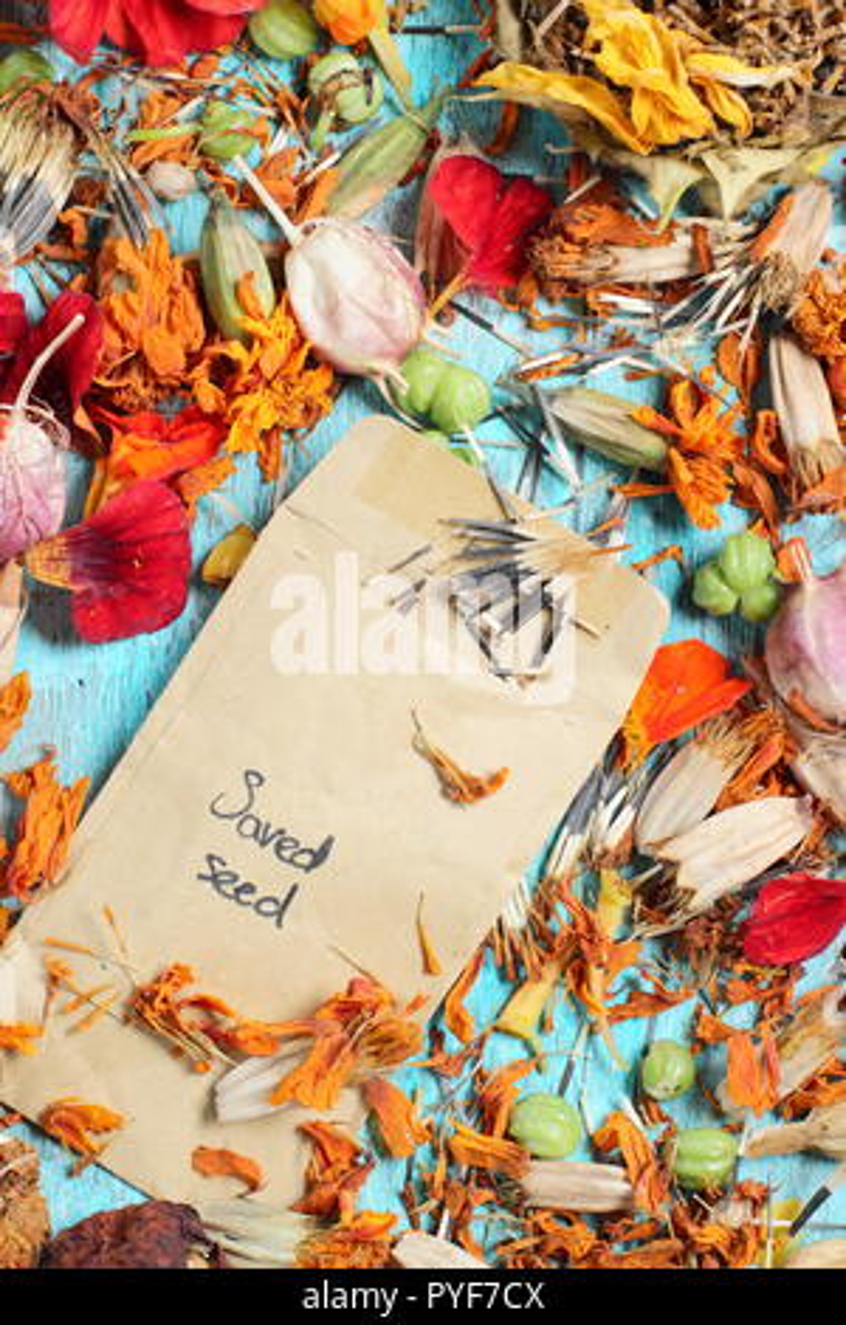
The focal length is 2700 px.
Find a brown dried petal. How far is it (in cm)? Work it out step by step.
Pixel: (136, 1241)
Edges: (49, 1247), (207, 1236)
Size in the image = sqrt((207 - 49)**2 + (1247 - 1236)**2) = 158 px
Real size ~ 2.6 cm
Depth = focal length * real size / size in the image = 2700 * 2.6 / 158 = 44.4 cm
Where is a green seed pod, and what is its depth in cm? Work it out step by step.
Pixel: (232, 266)
Edges: (221, 193), (243, 339)
Size in the image = sqrt((243 - 221)**2 + (339 - 193)**2) = 148 px
Real size ~ 2.5 cm
Depth = focal length * real size / size in the image = 2700 * 2.5 / 148 = 45.6 cm
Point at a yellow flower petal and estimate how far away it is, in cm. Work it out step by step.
Pixel: (565, 97)
Edges: (492, 71), (647, 142)
Size in the image = sqrt((647 - 492)**2 + (142 - 71)**2) = 170 px
Real size ~ 2.8 cm
Depth = focal length * real size / size in the image = 2700 * 2.8 / 170 = 44.5 cm
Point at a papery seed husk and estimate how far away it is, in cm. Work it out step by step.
Pixel: (356, 297)
Edges: (311, 224), (399, 370)
Size in the image = sqrt((399 - 311)**2 + (370 - 224)**2) = 170 px
Real size ~ 2.9 cm
Depth = focal length * real size / size in the image = 2700 * 2.9 / 170 = 46.1 cm
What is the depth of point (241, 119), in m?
0.46
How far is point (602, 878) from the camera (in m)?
0.47
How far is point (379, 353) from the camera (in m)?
0.46
